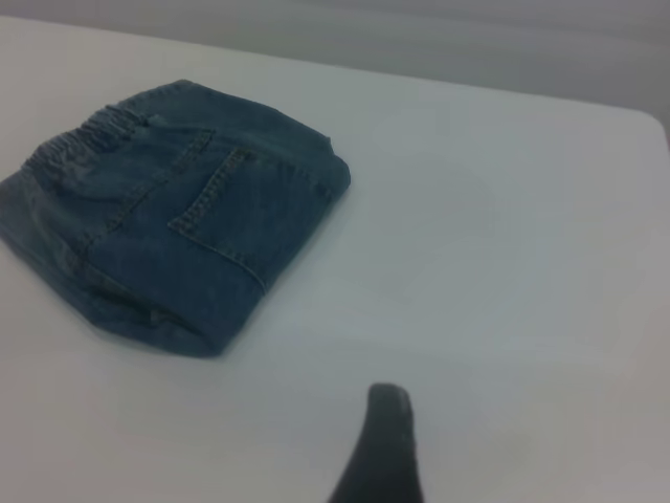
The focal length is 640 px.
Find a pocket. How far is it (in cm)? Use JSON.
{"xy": [262, 204], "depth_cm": 55.6}
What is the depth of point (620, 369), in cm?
50.6
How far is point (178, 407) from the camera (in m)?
0.46
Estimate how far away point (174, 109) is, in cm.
65.5
